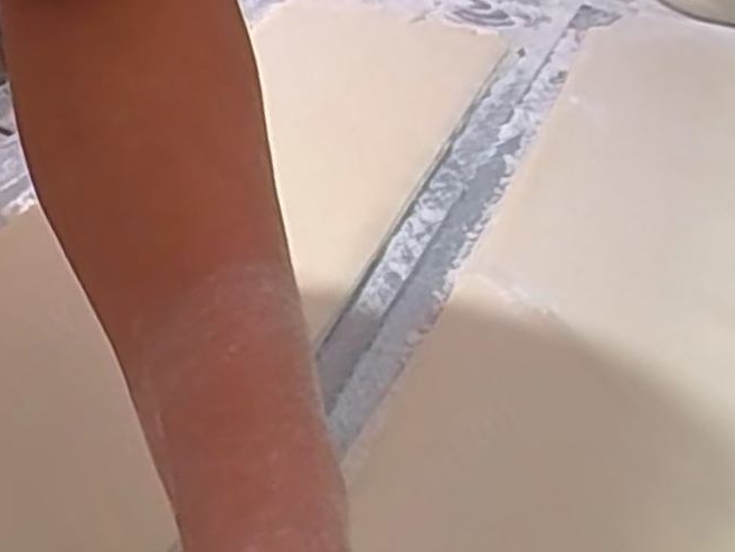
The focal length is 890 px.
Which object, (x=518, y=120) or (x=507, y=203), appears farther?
(x=518, y=120)

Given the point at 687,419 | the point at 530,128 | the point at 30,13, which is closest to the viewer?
the point at 30,13

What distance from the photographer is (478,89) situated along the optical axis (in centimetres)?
79.7

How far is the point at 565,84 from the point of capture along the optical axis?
2.538 feet

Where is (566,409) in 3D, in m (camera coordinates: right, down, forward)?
(0.100, 0.065, 0.459)

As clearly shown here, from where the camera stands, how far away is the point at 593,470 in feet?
1.41

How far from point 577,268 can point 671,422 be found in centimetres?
13.9

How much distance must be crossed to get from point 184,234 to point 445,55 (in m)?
0.61

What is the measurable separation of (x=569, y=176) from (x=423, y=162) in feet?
0.36

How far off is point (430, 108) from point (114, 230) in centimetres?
51.2

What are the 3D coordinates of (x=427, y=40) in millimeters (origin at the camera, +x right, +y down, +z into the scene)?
(59, -231, 857)

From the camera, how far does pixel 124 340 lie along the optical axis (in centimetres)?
28.4

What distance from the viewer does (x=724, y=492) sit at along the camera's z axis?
425 mm

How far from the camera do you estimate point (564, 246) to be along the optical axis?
58.9 centimetres

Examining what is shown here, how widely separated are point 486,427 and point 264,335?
0.720 feet

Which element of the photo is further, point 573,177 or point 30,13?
point 573,177

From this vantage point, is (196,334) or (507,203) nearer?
(196,334)

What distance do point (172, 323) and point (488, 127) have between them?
1.808ft

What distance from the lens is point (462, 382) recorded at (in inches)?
18.41

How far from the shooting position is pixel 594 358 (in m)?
0.49

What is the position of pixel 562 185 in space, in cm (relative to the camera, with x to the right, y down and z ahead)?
(14.1, -6.7, 64.9)

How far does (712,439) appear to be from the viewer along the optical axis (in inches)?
17.85

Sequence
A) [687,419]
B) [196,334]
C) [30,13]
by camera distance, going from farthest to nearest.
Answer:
[687,419] > [30,13] > [196,334]
